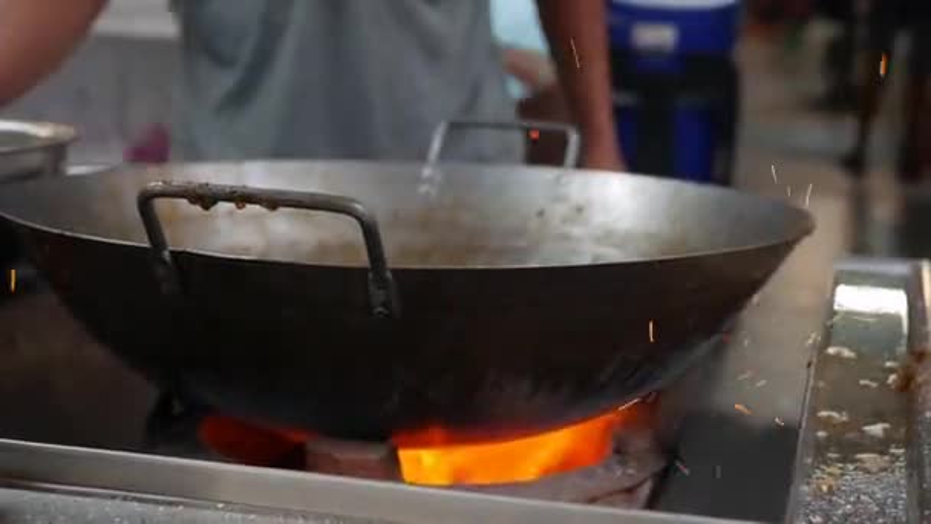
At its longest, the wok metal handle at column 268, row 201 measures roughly 6 inches.
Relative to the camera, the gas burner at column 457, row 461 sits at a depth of 45 inches.
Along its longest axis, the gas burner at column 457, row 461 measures 13 inches.
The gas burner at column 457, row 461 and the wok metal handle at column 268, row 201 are 10 inches apart.
